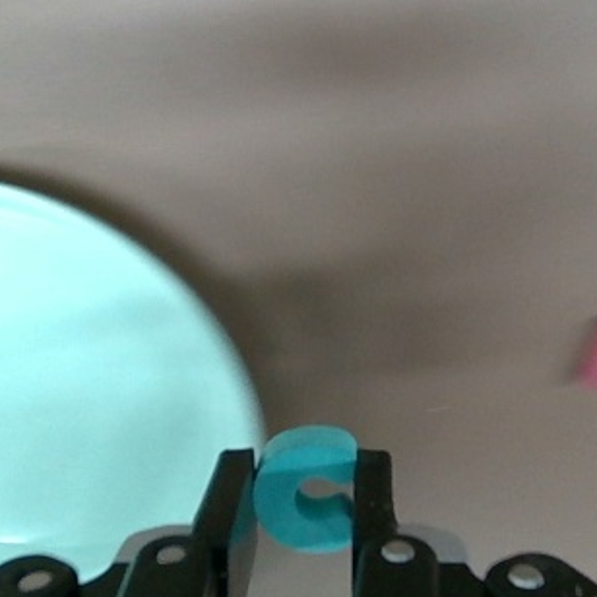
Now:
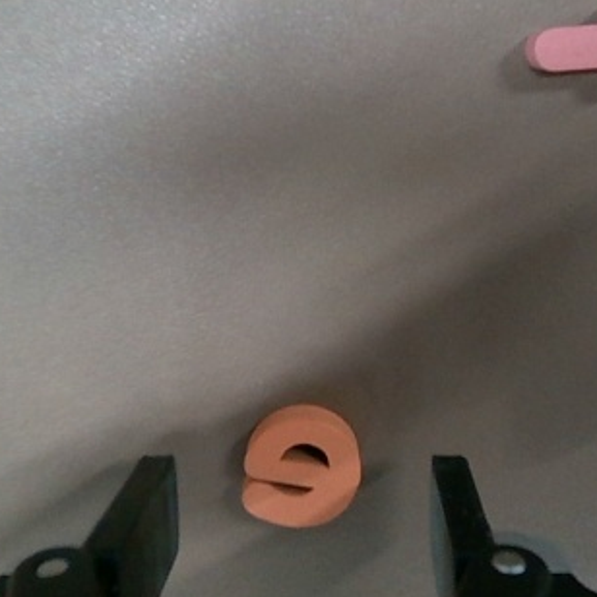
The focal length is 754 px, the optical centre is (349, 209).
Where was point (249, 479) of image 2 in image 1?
out of view
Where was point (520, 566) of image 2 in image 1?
on the gripper
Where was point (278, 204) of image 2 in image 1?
out of view
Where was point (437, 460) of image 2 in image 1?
on the gripper
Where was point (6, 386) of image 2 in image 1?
out of view
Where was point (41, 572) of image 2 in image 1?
on the gripper
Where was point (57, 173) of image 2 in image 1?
out of view
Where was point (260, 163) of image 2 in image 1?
out of view
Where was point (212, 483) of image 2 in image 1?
out of view
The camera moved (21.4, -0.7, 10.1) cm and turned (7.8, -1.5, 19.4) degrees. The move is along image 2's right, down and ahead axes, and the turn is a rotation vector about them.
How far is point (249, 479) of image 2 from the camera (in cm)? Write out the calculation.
In image 1: out of view, so can't triangulate
Depth by eye ≈ 16.1 cm
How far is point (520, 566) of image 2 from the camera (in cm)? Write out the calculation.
In image 1: it moves with the camera, so can't triangulate
Depth by eye ≈ 11.2 cm
